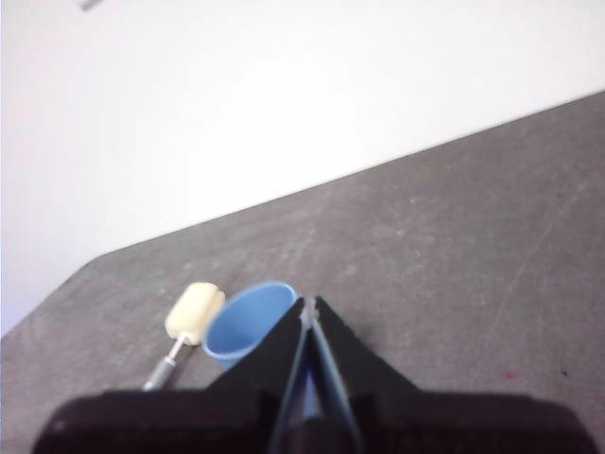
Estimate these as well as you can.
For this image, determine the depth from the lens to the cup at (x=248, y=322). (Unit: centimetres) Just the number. 37.0
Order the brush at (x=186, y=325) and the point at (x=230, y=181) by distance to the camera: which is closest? brush at (x=186, y=325)
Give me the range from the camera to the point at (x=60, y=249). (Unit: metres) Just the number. 1.085
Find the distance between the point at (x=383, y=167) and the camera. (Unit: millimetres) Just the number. 784
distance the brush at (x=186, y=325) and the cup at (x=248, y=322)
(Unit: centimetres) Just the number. 18.1
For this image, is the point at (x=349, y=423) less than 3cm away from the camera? nope
